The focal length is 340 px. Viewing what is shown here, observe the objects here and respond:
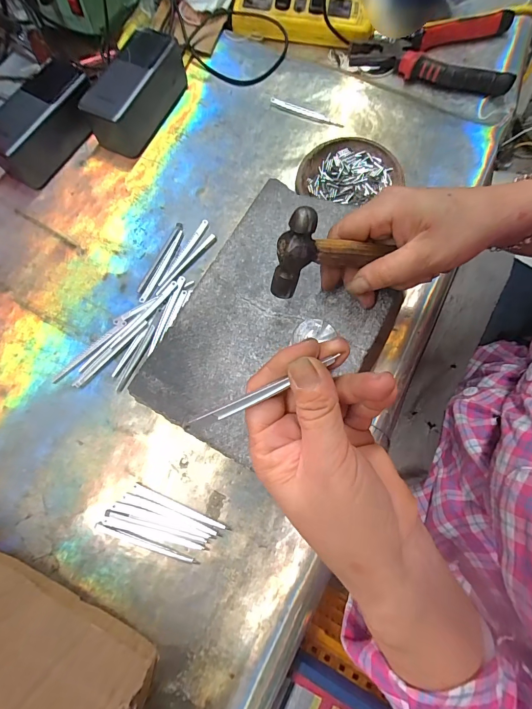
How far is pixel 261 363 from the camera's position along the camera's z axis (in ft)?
0.913

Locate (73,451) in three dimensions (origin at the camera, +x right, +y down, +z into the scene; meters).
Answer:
(-0.178, 0.090, 0.319)

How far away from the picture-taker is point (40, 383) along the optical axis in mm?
333

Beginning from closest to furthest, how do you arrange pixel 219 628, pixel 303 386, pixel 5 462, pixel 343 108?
pixel 303 386 < pixel 219 628 < pixel 5 462 < pixel 343 108

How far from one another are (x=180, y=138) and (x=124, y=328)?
0.239m

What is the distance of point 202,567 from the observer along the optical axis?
293mm

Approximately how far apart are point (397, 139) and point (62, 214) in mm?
385

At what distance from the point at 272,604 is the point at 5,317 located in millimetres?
369

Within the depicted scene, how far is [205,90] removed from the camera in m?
0.420

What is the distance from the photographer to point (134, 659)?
24.3cm

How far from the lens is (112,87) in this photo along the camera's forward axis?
1.178ft

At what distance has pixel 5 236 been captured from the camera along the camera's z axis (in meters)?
0.373

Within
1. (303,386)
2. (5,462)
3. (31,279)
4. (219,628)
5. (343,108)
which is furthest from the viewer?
(343,108)

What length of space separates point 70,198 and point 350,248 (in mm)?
327

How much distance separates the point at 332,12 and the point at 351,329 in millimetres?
425

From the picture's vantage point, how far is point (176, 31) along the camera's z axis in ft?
1.399

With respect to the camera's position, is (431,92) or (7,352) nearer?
(7,352)

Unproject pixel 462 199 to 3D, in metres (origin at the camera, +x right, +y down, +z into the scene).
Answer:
(0.132, -0.105, 0.232)

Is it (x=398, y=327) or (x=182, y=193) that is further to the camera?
(x=182, y=193)

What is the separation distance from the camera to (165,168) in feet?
1.287

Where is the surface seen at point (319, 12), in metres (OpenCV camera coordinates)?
(0.065, -0.416, 0.420)

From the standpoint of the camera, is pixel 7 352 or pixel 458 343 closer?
pixel 7 352

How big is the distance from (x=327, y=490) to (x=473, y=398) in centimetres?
26.2
